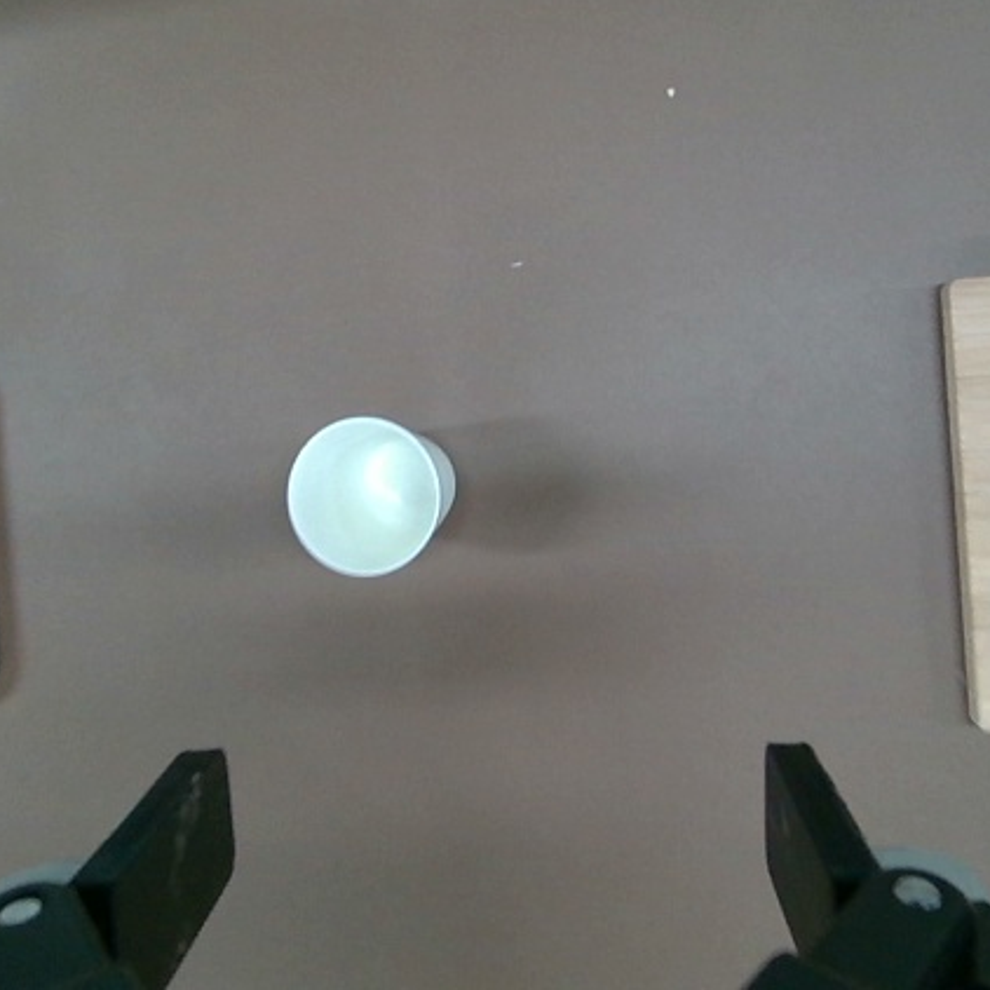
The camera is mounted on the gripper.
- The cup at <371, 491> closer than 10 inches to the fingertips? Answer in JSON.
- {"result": false}
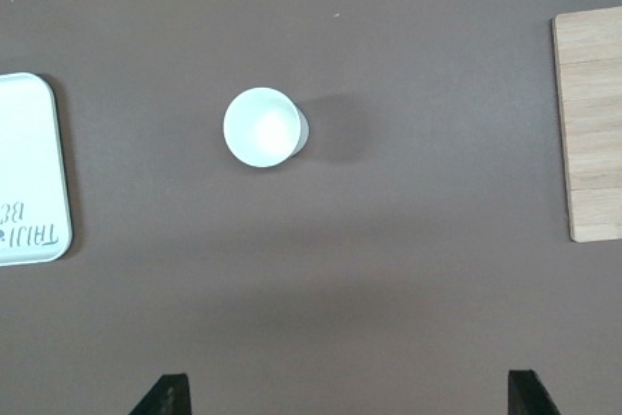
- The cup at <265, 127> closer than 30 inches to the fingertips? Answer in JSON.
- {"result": true}
